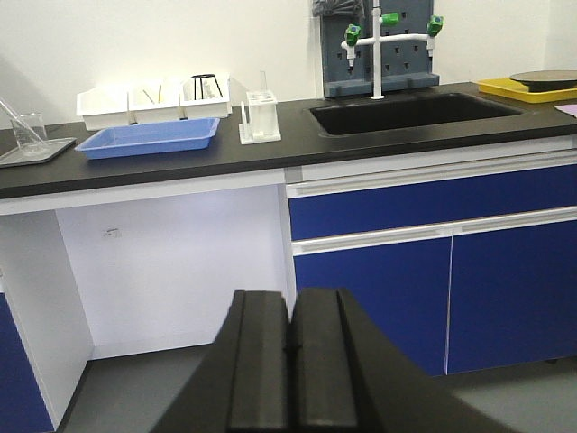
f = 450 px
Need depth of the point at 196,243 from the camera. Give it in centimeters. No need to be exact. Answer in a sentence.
The point at 196,243 lies at roughly 142 cm from the camera.
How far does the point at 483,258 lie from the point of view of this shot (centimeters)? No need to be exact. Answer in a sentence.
Measured from the camera, the point at 483,258 is 111 cm away.
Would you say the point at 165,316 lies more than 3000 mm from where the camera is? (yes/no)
no
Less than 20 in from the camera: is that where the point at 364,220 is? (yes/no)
no
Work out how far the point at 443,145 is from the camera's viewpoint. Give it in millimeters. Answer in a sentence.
The distance from the camera to the point at 443,145 is 978 mm.
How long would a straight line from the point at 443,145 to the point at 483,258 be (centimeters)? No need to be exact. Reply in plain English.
Straight-line distance, the point at 443,145 to the point at 483,258: 33 cm.
